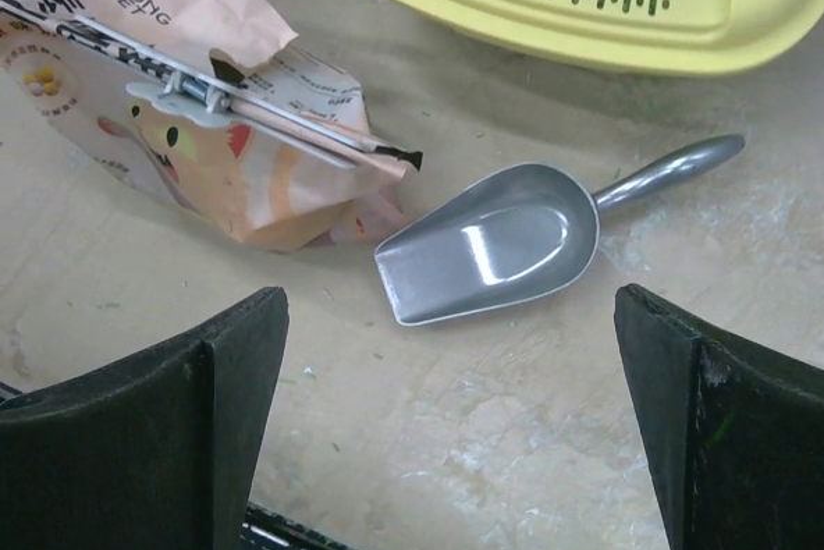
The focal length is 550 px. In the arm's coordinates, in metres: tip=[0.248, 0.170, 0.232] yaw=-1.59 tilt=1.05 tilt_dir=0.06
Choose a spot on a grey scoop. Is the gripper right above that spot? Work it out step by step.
Grey scoop: at (515, 238)
Where the gripper would land: (502, 312)
Error right in the picture ≈ 0.009 m
Error up in the picture ≈ 0.049 m
Picture right, in the arm's axes = (cos(yaw), sin(yaw)) = (cos(-1.59), sin(-1.59)) = (-0.019, -1.000)
Picture up, in the arm's axes = (-sin(yaw), cos(yaw)) = (1.000, -0.019)
Move = error right × picture right + error up × picture up = 0.009 × (-0.019, -1.000) + 0.049 × (1.000, -0.019) = (0.049, -0.010) m
Target = tip + move = (0.248, 0.170) + (0.049, -0.010) = (0.297, 0.160) m
Length of the move = √(0.049² + (-0.010)²) = 0.050 m
Lined up (within 0.02 m)? 0.050 ≥ 0.02, so no
